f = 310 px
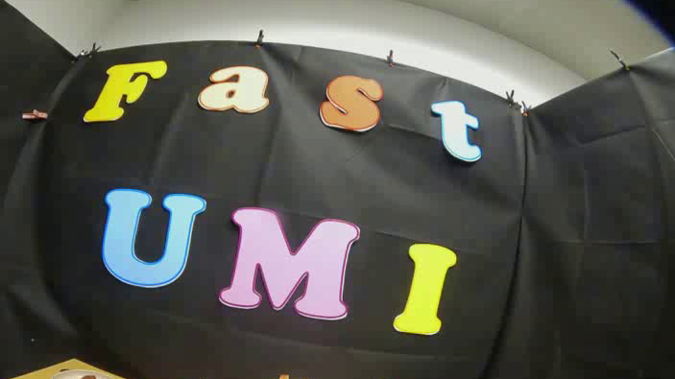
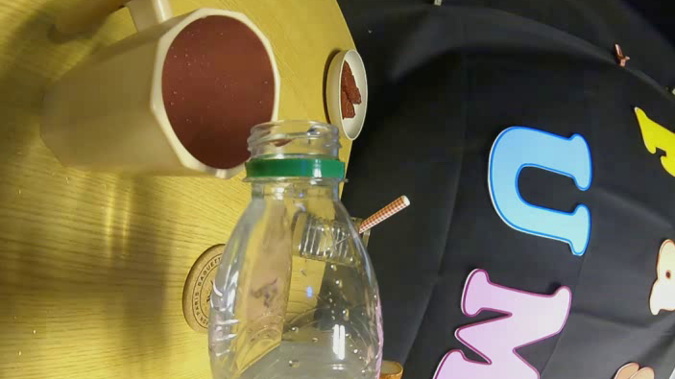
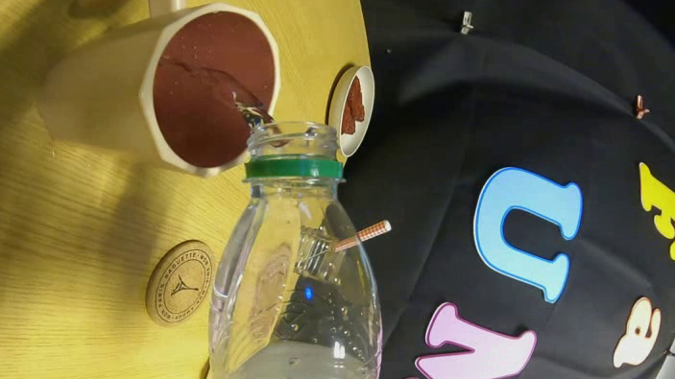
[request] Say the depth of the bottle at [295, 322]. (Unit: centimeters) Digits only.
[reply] 8.3
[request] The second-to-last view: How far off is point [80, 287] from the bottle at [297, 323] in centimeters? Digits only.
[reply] 14.9
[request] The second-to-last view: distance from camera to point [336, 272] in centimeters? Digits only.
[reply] 9.0
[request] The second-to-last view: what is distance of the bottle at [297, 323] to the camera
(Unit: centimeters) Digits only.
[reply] 8.2
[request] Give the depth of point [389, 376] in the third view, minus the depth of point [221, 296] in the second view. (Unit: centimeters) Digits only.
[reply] 48.1
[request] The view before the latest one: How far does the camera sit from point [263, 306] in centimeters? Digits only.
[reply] 8.3
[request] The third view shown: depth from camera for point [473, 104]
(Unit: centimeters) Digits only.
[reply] 77.4
